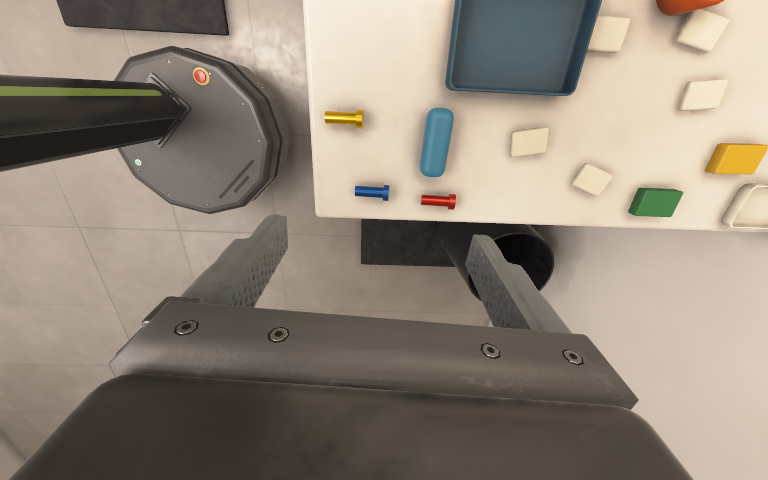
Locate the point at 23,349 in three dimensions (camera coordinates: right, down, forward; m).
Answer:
(-2.055, 0.624, 1.676)

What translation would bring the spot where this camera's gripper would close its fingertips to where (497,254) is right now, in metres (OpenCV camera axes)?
(0.057, 0.007, -0.021)

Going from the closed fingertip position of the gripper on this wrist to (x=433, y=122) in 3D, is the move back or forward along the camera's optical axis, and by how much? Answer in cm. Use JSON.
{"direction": "forward", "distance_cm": 21.3}

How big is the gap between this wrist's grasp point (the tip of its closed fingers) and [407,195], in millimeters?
300

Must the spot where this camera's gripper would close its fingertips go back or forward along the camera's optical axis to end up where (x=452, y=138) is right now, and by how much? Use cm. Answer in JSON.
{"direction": "forward", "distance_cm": 25.4}

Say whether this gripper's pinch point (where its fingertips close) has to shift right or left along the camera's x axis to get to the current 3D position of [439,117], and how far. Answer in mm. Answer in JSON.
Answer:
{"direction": "right", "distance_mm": 73}

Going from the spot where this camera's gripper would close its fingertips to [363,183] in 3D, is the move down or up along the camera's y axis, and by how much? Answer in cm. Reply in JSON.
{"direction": "up", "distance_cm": 8.6}

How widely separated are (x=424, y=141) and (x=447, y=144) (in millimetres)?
31

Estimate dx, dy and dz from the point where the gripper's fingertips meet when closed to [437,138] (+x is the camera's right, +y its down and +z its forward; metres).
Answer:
(0.072, -0.133, 0.220)

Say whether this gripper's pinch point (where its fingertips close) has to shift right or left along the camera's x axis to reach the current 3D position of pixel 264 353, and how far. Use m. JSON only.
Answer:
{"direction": "left", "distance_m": 0.023}

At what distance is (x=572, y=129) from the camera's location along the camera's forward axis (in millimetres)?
416

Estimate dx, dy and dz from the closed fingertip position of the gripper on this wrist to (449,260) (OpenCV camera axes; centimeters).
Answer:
(32.6, 10.1, 128.9)

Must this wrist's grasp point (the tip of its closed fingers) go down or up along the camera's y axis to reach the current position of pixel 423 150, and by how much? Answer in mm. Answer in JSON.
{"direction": "up", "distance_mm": 122}

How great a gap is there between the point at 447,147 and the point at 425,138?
32mm

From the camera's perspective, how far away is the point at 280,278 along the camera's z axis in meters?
1.505

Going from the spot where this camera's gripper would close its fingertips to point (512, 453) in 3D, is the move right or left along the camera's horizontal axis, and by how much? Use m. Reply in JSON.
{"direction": "right", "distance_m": 0.024}

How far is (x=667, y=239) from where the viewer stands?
2.218 ft

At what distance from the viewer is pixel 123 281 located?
149.2 cm

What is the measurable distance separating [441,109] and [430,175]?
0.084 meters

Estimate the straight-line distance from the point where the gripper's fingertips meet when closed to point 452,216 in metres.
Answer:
0.329
